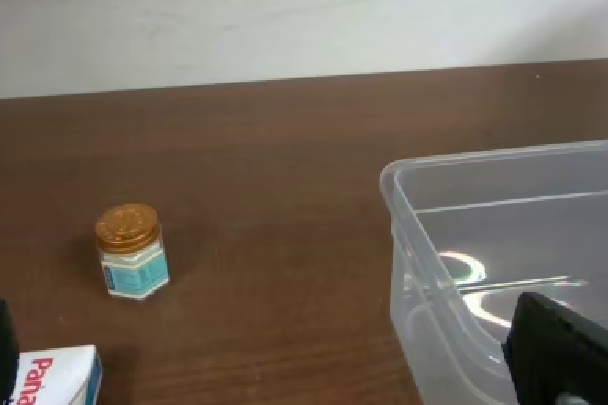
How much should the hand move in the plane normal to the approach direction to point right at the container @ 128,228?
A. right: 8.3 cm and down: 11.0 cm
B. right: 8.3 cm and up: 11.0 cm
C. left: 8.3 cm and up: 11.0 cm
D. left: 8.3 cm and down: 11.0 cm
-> D
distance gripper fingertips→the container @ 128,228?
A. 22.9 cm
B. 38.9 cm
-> A
